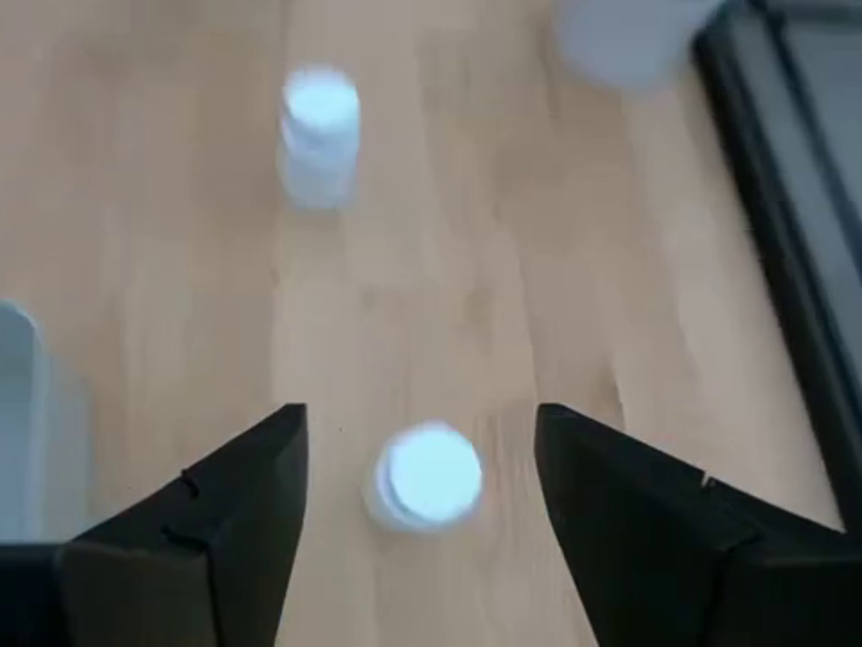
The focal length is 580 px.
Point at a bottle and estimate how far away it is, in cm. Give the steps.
Pixel: (318, 144)
Opposite edges: (281, 138), (358, 138)
Size in the image = 358 - 281 = 77 px
Real size: about 3.9 cm
Distance = focal length * real size / size in the image = 580 * 3.9 / 77 = 29.4 cm
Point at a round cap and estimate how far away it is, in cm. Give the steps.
Pixel: (322, 106)
Opposite edges: (284, 102), (358, 102)
Size in the image = 358 - 284 = 74 px
Real size: about 3.5 cm
Distance = focal length * real size / size in the image = 580 * 3.5 / 74 = 27.4 cm
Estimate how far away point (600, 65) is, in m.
0.386
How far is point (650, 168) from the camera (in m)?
0.377
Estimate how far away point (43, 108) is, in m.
0.338
